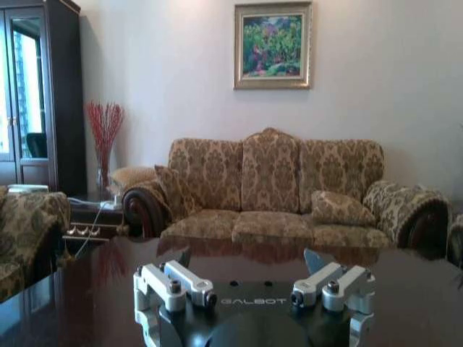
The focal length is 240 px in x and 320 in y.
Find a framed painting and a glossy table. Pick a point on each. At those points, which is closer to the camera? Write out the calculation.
Framed painting: at (272, 45), depth: about 251.0 cm
Glossy table: at (73, 290), depth: about 85.4 cm
Compare the depths: 85.4 < 251.0
Closer: glossy table
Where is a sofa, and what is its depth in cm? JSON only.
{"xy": [274, 188], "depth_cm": 224.7}
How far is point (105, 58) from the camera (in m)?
2.763
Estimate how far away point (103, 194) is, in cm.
247.6
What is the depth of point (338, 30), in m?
2.417
